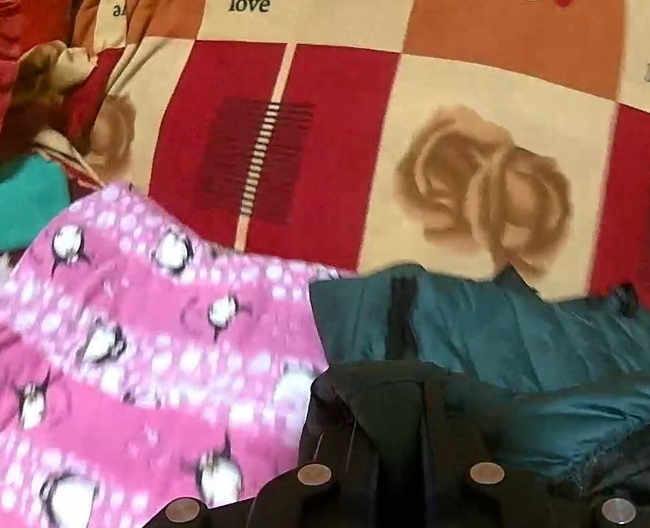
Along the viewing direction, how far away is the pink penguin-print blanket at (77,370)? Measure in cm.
30.7 cm.

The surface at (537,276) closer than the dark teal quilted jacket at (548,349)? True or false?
False.

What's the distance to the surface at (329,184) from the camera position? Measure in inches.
Roughly 17.8 in from the viewpoint.

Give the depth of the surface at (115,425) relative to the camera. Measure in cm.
28.0 cm, roughly.

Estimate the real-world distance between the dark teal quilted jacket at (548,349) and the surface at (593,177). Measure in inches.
It comes to 9.2 in.

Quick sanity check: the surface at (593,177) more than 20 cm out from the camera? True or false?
True.

